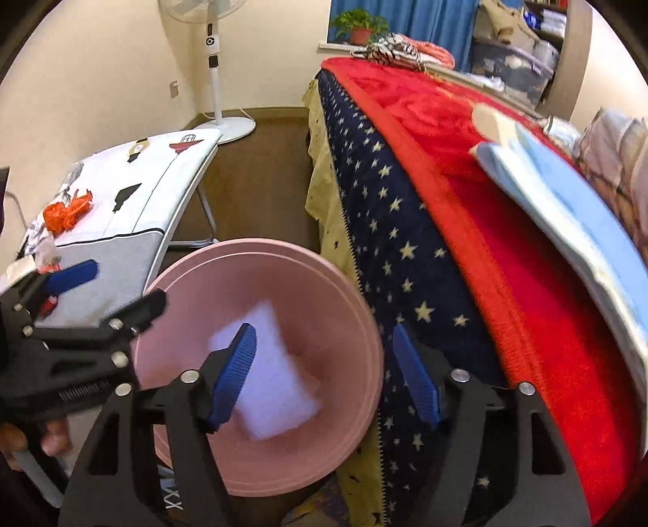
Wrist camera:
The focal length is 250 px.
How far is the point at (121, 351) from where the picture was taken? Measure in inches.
3.1 in
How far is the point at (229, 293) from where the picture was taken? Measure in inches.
11.3 in
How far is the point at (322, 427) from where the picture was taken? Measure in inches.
7.8 in
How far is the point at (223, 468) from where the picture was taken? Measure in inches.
6.0 in
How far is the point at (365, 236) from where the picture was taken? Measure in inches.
8.4 in
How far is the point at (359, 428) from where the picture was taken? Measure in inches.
6.3 in
